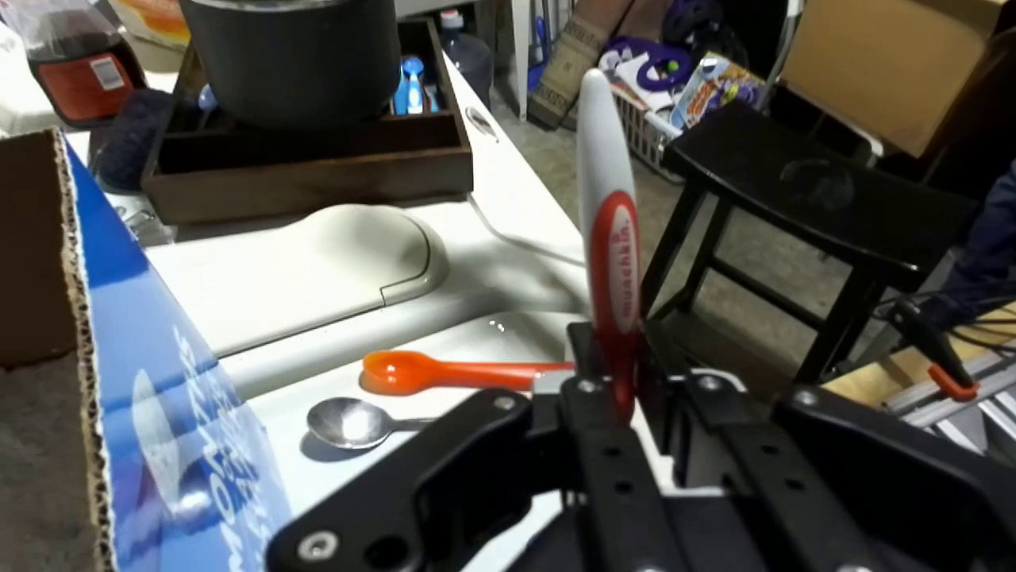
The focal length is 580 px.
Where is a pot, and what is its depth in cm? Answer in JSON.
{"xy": [294, 72], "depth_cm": 50.6}
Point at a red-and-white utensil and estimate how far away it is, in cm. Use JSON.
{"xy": [613, 245], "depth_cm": 14.8}
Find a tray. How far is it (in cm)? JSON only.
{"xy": [317, 187], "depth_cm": 55.0}
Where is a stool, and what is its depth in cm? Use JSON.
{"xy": [825, 191], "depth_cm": 101.2}
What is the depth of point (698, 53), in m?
2.090
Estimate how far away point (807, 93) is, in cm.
171.8
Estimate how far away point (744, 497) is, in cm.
9.1
